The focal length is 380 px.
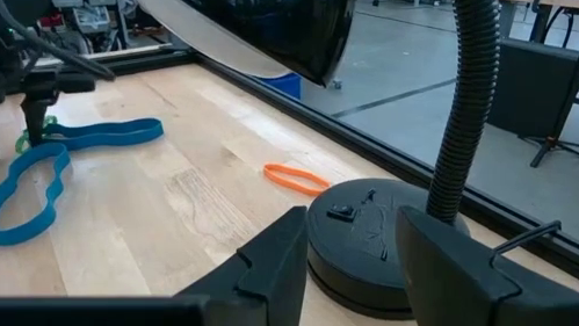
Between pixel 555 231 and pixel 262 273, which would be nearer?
pixel 262 273

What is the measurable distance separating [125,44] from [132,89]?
5.969 feet

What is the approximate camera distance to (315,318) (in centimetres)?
24.5

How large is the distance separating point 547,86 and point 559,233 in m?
2.324

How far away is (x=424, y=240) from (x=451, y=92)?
3164 mm

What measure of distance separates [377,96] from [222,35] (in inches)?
110.43

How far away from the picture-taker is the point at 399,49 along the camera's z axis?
4.046m

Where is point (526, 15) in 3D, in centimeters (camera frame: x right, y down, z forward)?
(173.0, -107.7, 259.2)

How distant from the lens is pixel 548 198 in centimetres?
175.6

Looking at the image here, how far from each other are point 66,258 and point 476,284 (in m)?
0.313

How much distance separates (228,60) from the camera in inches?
6.68

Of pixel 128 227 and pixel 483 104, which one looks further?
pixel 128 227

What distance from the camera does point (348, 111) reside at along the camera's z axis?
2589 millimetres

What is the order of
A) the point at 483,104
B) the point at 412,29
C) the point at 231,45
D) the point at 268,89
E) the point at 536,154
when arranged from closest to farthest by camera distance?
the point at 231,45
the point at 483,104
the point at 268,89
the point at 536,154
the point at 412,29

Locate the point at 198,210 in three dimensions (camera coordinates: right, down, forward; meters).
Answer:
(-0.080, 0.043, 0.344)

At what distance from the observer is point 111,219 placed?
33.5 centimetres

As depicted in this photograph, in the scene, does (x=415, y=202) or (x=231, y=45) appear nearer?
(x=231, y=45)

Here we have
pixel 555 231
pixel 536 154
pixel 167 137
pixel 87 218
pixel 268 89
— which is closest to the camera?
pixel 555 231

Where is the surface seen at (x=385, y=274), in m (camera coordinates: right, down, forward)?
(0.062, 0.072, 0.239)

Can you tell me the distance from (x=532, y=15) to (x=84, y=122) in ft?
10.085

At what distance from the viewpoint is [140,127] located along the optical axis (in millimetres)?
480

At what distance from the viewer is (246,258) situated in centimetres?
7.3

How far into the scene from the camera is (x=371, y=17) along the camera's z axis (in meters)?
5.291
